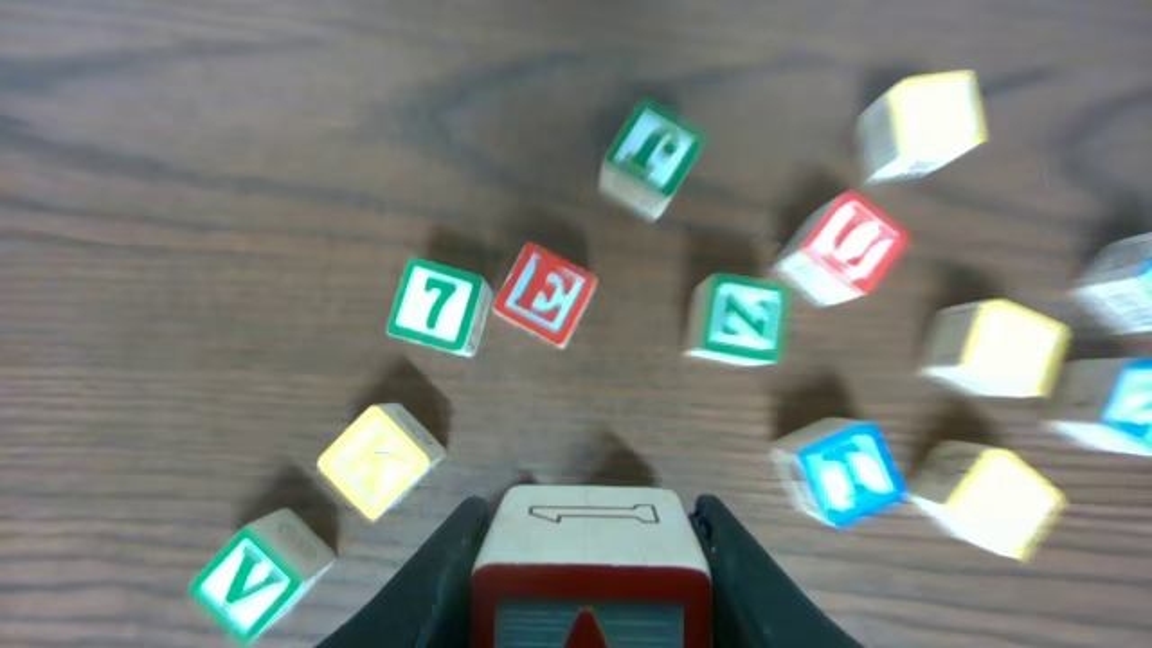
Would sliding the plain wooden block near (998,344) rightward in the image start closing the horizontal gap to the cube near (650,159)?
A) no
B) yes
A) no
From the camera's view, which way should the plain wooden block near (998,344) be slid if it is meant to get closer to the cube near (650,159) sideways: right or left?
A) right
B) left
B) left
With a dark bar growing down from the image's top, would the cube near (650,159) stay uncovered longer than the plain wooden block near (998,344)?
A) no
B) yes
A) no
